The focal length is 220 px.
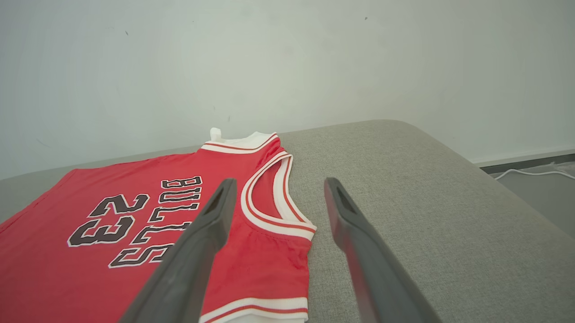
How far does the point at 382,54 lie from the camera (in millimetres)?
538

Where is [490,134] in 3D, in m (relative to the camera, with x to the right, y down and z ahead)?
(0.645, -0.081, 0.670)

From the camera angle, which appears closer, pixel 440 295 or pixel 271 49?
pixel 440 295

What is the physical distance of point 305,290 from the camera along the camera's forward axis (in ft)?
0.60

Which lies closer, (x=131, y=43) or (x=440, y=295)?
(x=440, y=295)

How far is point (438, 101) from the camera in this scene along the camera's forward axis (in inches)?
23.91

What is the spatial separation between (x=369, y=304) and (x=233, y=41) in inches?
22.16

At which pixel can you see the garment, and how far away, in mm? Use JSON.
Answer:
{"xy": [54, 269], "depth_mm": 223}

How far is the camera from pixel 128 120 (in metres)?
0.58

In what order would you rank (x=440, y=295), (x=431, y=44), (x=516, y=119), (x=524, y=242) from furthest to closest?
(x=516, y=119), (x=431, y=44), (x=524, y=242), (x=440, y=295)

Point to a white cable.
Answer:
[530,172]

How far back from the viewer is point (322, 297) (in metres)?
0.18

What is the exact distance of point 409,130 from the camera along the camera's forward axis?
1.413 ft

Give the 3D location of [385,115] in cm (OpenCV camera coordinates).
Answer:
(28.1, -12.8, 61.8)

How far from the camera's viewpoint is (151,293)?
0.174ft

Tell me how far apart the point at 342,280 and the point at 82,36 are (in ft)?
2.31

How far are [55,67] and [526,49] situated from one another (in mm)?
1204

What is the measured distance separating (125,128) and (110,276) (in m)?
0.50

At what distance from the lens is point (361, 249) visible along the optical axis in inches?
2.80
